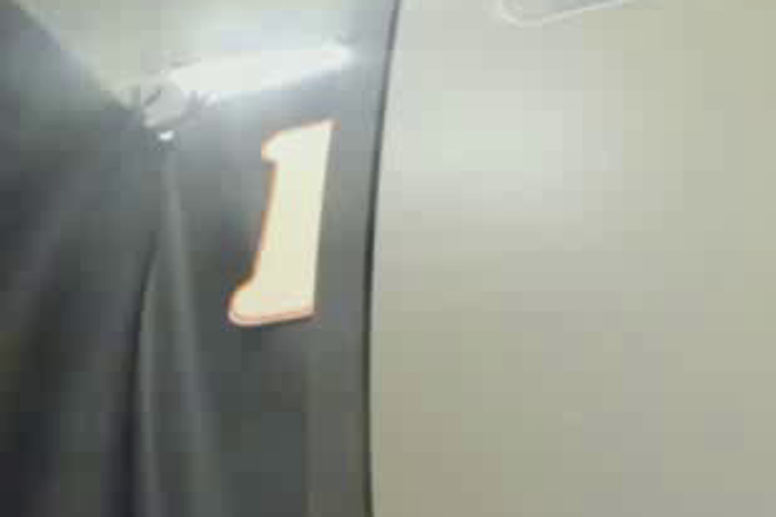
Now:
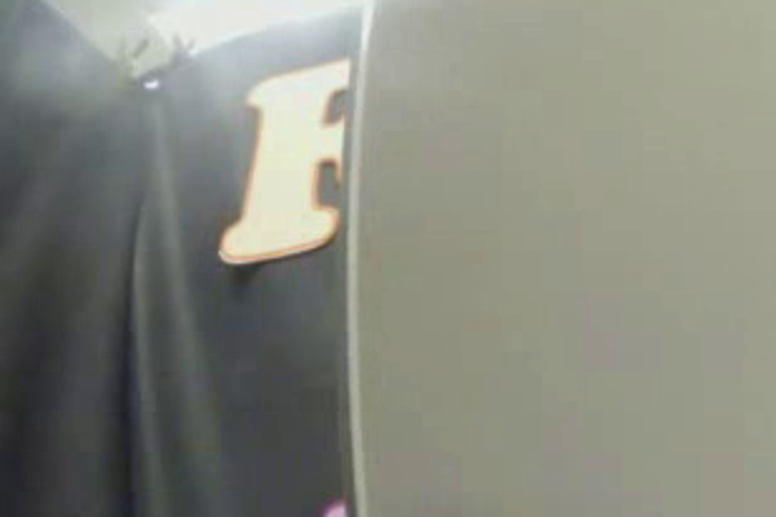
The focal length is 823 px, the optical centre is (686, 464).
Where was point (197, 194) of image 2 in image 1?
[209, 239]
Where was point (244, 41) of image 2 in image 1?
[259, 92]
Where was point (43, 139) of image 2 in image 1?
[50, 176]
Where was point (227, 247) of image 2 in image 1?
[235, 307]
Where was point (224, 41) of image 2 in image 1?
[239, 91]
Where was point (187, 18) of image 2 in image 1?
[200, 62]
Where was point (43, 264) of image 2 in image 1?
[49, 304]
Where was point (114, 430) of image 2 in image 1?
[117, 478]
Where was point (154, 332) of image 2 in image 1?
[161, 379]
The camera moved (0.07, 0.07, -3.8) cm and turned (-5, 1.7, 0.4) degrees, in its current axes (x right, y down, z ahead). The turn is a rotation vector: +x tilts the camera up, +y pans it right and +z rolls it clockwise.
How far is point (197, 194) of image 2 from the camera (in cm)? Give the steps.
Same point in image 1: (209, 239)
Lens distortion: too large to triangulate
Depth ~ 74.3 cm
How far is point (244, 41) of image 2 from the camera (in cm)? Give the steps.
Same point in image 1: (259, 92)
Lens distortion: too large to triangulate
Depth ~ 75.4 cm
